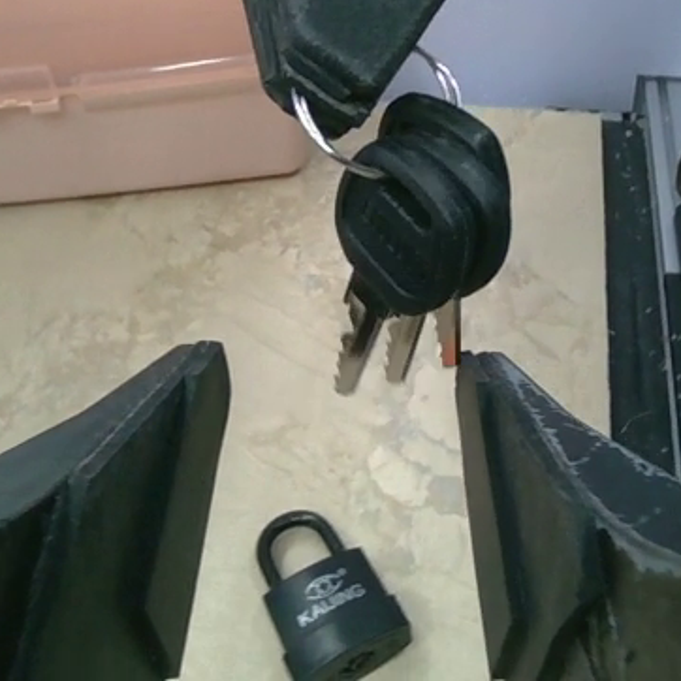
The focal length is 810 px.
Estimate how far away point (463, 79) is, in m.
0.786
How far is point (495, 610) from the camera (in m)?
0.104
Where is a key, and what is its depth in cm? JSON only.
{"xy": [407, 228], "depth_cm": 10.6}
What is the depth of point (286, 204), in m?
0.648
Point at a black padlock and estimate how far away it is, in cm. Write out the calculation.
Position in the image: (333, 610)
Edges: (269, 613), (378, 577)
Apparent size = sqrt((378 - 269)**2 + (613 - 577)**2) = 115 px
Real size ~ 5.2 cm
Distance = focal length * real size / apparent size = 810 * 5.2 / 115 = 36.6 cm
